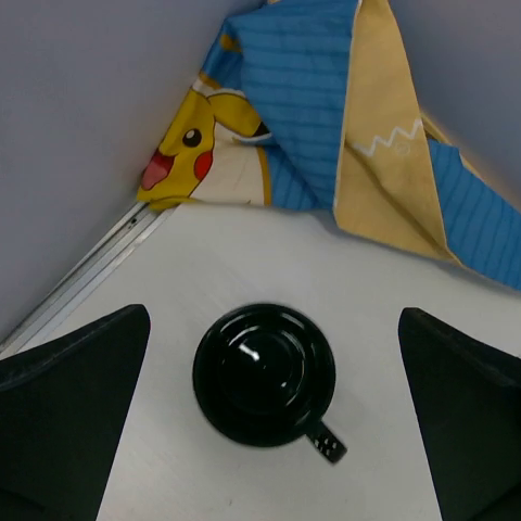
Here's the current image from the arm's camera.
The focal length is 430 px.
To be placed on the blue-and-yellow cartoon placemat seen at 304,98, does the dark mug have to go down or up in the frame? Answer in JSON.
=> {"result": "up"}
In this frame, does nudging the gripper right put more distance between it and the blue-and-yellow cartoon placemat seen at 304,98? Answer in JSON.
=> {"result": false}
Would moving the gripper left take it toward the dark mug? Answer in JSON.
=> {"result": true}
